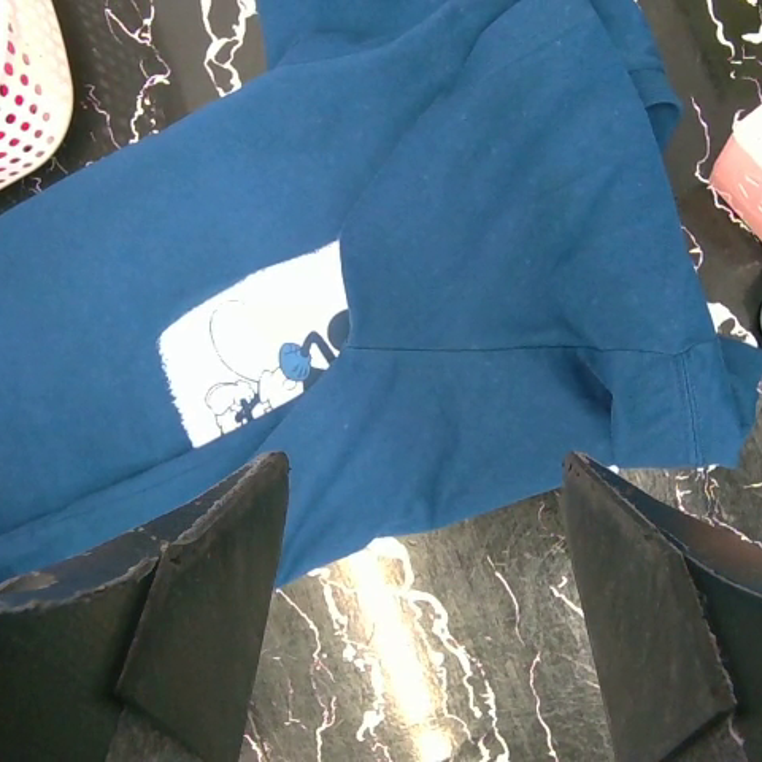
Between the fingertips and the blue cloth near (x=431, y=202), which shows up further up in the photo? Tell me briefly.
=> In the photo, the blue cloth near (x=431, y=202) appears further up.
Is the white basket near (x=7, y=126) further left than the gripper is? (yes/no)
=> yes
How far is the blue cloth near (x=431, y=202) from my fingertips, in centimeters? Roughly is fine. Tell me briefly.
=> 23 cm.
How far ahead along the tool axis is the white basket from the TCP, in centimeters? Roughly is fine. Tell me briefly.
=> 26 cm forward.
